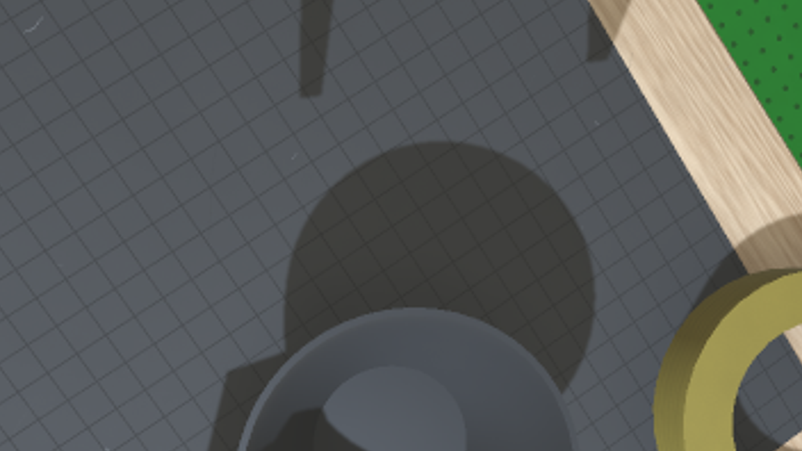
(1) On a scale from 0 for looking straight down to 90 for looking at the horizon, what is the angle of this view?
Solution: 9°
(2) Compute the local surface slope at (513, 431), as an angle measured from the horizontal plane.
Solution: 64°
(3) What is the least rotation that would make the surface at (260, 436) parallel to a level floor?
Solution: 72°
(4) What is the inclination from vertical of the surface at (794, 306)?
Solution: 90°
